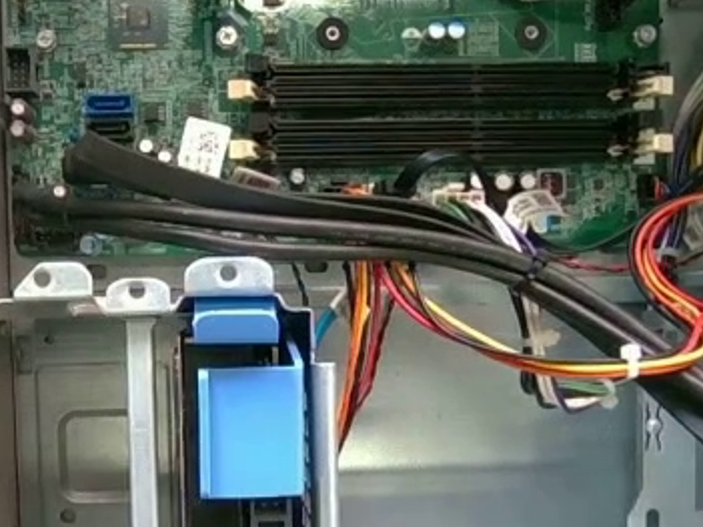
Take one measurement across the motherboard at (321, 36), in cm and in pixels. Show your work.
Actual span ≈ 24.4 cm
Edge pixels: (4, 13), (657, 62)
Span in the image = √((657 − 4)² + (62 − 13)²) = 655 px
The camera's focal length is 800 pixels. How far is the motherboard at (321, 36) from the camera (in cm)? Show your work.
Depth = focal length × actual span / span in the image = 800 × 24.4 / 655 = 29.8 cm
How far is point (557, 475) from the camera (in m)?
0.324
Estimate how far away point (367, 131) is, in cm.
29.0
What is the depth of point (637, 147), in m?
0.287
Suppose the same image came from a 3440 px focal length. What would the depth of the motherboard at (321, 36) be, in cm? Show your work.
Depth = focal length × actual span / span in the image = 3440 × 24.4 / 655 = 128.1 cm
